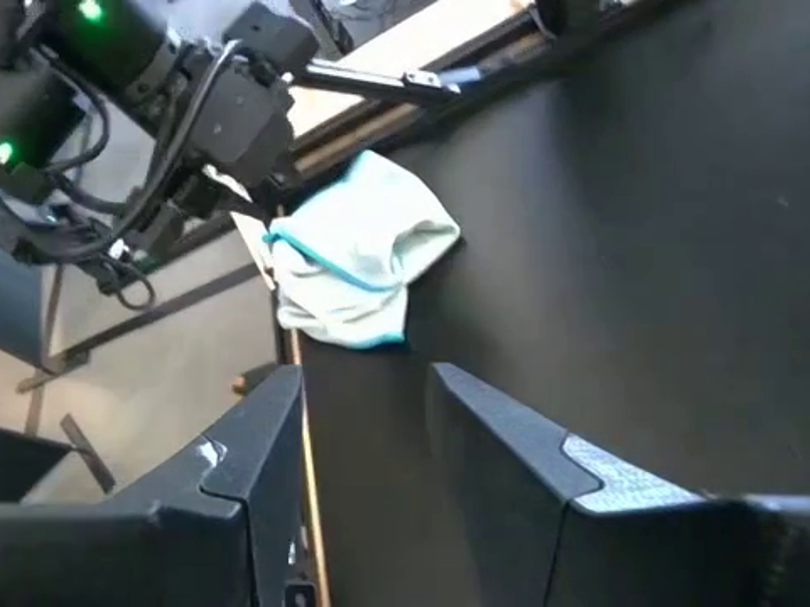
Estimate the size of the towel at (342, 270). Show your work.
Real size: about 19.1 cm
Opposite edges: (309, 334), (398, 166)
Apparent size = sqrt((398 - 309)^2 + (334 - 166)^2) = 190 px
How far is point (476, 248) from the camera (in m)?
0.48
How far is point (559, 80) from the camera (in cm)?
52.0
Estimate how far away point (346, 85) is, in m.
0.52
